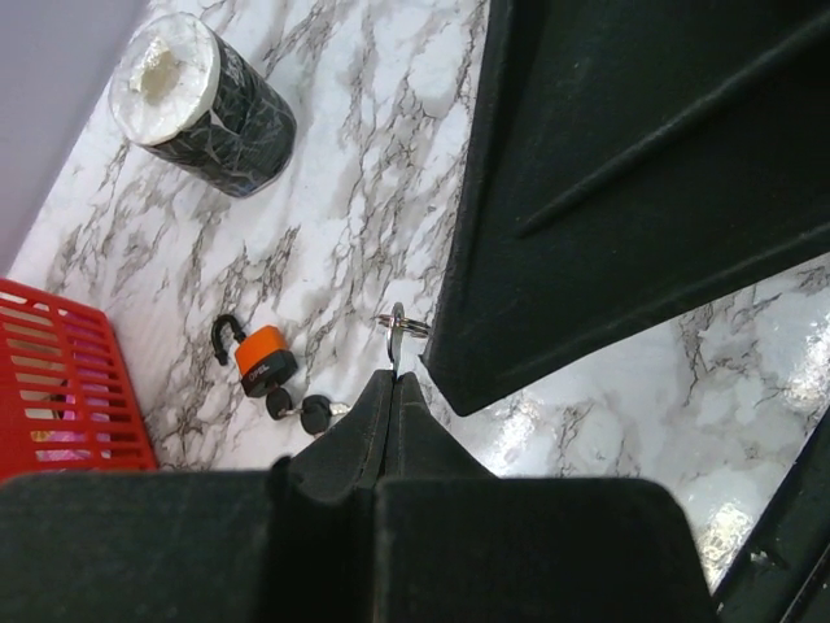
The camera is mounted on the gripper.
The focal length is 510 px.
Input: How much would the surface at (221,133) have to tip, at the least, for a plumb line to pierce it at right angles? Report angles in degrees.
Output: 89 deg.
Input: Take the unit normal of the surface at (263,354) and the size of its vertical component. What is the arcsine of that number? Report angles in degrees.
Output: 76 deg.
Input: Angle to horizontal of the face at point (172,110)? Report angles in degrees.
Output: 6 deg.
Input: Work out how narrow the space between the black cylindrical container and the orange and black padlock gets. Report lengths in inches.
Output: 4.2 in.
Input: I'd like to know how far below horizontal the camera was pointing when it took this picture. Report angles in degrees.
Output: 66 deg.
